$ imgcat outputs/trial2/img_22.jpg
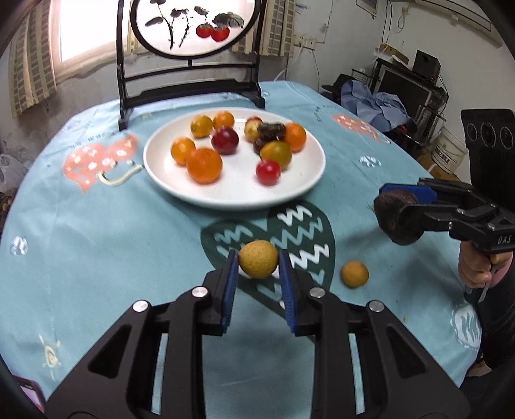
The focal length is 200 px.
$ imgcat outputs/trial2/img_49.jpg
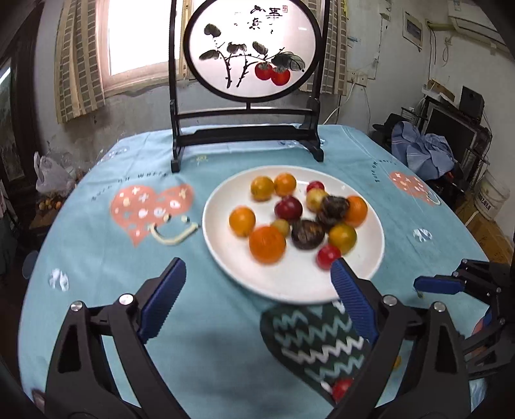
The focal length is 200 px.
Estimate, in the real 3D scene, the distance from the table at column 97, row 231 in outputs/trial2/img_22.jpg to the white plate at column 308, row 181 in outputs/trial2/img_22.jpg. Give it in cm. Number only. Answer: 25.8
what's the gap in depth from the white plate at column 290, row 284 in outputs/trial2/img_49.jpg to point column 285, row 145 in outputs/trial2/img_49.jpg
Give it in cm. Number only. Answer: 31.4
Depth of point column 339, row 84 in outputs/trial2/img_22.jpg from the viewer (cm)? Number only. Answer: 104.1
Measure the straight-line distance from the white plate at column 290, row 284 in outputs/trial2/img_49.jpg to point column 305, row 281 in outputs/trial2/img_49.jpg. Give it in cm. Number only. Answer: 1.9
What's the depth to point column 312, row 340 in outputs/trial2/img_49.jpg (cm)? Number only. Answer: 16.7
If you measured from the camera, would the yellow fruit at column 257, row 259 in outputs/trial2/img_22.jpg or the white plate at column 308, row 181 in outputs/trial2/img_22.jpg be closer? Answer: yellow fruit
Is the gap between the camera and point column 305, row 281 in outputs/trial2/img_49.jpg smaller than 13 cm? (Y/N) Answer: N
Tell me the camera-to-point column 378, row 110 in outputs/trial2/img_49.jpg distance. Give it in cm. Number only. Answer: 110.7
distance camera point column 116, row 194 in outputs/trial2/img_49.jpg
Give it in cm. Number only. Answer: 29.8
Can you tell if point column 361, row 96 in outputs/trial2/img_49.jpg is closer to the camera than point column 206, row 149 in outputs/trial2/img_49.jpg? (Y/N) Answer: N
